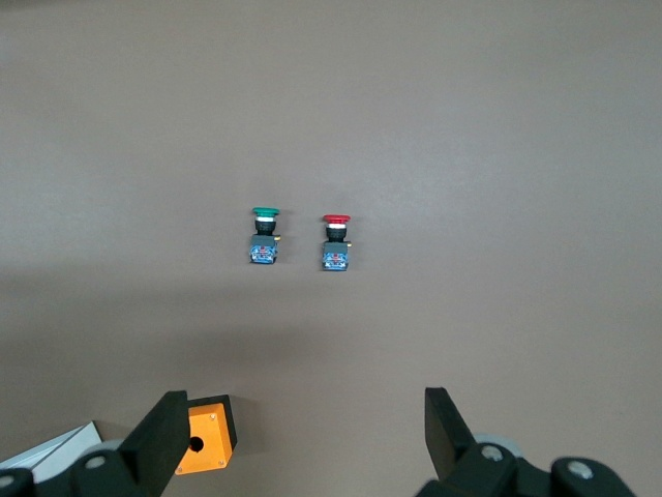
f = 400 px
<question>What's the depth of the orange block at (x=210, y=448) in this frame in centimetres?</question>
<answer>54.1</answer>
